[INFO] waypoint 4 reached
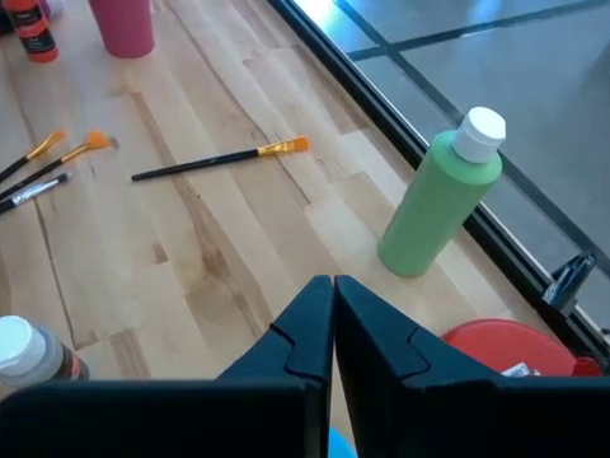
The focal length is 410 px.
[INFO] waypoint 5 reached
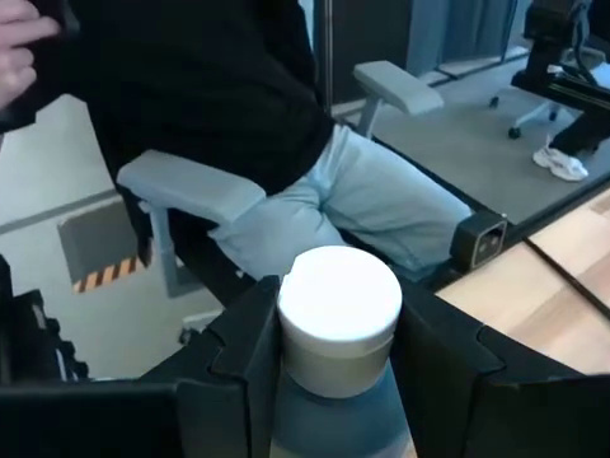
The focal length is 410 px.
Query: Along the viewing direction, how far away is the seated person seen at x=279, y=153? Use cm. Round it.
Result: 77 centimeters.
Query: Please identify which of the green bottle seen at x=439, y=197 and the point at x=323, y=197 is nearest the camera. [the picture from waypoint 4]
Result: The green bottle seen at x=439, y=197 sits closer.
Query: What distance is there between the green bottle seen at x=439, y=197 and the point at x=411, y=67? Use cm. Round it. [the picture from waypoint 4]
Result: I'd say 193 centimeters.
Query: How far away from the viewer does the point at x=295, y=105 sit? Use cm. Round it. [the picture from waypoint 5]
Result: 78 centimeters from the camera.
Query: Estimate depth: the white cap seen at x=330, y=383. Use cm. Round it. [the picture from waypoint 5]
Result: Approximately 9 centimeters.
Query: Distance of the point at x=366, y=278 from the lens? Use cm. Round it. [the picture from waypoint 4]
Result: About 37 centimeters from the camera.
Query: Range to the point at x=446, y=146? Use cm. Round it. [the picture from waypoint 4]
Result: About 28 centimeters.
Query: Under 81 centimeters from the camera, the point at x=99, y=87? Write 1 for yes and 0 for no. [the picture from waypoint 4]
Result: 1
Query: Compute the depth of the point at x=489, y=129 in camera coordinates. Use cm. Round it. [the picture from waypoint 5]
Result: I'd estimate 239 centimeters.
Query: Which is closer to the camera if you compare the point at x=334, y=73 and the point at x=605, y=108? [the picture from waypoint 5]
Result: Looks like the point at x=605, y=108.
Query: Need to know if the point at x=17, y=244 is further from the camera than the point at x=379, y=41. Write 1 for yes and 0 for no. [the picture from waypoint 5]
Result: 0
